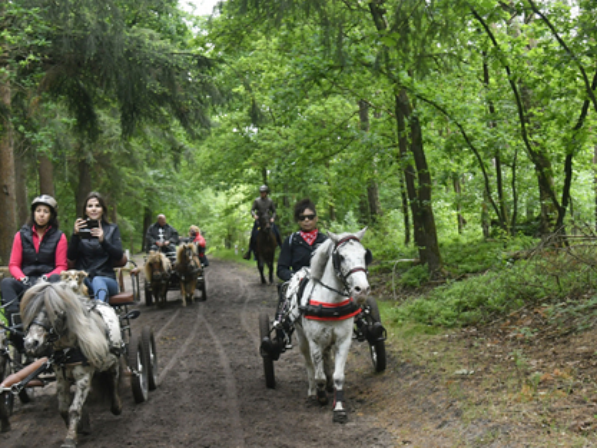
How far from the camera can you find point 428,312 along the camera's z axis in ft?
33.2

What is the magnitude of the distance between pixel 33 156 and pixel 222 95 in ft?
29.0

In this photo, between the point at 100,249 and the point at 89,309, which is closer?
the point at 89,309

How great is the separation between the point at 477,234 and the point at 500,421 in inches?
483

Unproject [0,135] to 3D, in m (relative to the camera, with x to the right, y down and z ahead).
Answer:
(-6.09, -1.82, 12.66)

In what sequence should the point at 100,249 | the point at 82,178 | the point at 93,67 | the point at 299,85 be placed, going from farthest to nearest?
the point at 82,178 → the point at 93,67 → the point at 299,85 → the point at 100,249

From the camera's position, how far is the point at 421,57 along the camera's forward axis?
23.8 ft

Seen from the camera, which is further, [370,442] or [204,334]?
[204,334]

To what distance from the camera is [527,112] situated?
1071 cm

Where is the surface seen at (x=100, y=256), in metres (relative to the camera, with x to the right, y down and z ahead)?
(-2.27, 0.38, 7.17)

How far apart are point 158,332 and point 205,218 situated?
33.7 meters

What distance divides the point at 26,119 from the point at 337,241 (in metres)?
9.32

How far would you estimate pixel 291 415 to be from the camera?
262 inches

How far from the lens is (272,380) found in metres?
7.78

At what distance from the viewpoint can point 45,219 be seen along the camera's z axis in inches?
260

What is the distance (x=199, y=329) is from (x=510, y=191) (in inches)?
354

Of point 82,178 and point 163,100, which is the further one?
point 82,178

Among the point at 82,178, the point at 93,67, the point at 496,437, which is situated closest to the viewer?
the point at 496,437

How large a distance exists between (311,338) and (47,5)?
9.16m

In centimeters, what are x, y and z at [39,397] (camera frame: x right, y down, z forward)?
(-329, 220, 786)

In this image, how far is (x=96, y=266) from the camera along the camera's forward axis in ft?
23.4

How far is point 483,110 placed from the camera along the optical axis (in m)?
12.1

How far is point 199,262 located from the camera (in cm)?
1552
